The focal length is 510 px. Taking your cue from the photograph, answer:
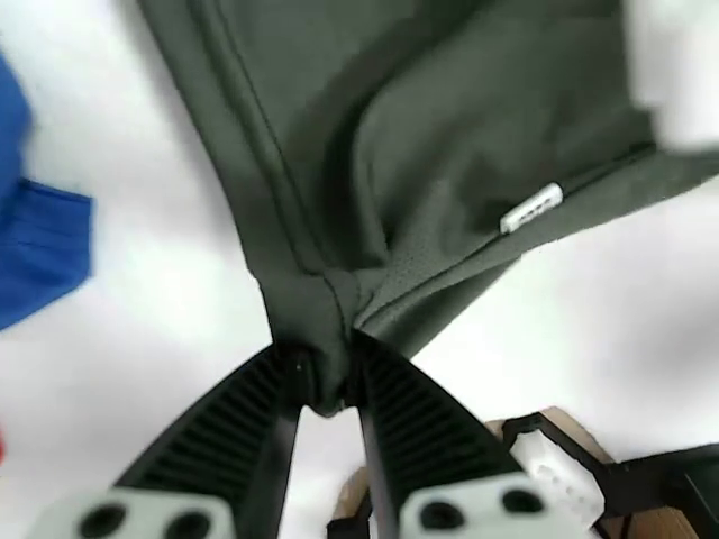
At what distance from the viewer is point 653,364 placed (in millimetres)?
206

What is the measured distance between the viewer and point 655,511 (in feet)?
0.865

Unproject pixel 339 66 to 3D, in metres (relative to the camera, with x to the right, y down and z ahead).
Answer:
(-0.005, -0.053, 0.133)

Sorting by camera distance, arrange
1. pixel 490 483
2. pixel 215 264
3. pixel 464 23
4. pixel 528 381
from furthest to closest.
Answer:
pixel 528 381, pixel 215 264, pixel 464 23, pixel 490 483

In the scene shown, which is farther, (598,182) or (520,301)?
(520,301)

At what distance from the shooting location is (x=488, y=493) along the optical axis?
7.5 cm

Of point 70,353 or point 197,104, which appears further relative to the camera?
point 70,353

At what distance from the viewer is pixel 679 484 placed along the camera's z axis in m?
0.245

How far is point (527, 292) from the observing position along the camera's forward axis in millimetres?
182

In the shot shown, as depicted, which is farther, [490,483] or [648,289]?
[648,289]

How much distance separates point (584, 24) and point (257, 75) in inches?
3.35

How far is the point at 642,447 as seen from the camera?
0.773 ft

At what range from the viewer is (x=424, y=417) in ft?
0.318

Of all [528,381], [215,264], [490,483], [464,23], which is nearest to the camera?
[490,483]

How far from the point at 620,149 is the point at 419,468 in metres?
0.114

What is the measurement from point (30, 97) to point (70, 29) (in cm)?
2.2

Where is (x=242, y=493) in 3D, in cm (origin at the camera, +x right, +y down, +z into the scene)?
(-1.8, 3.5, 8.1)

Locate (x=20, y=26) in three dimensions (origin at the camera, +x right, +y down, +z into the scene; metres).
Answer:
(-0.086, -0.062, 0.128)

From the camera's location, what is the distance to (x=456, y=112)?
0.462ft

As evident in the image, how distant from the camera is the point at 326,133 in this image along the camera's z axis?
0.461ft

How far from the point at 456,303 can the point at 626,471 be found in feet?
0.476

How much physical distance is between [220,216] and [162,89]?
0.129 feet

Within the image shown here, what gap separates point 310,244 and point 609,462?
0.618ft
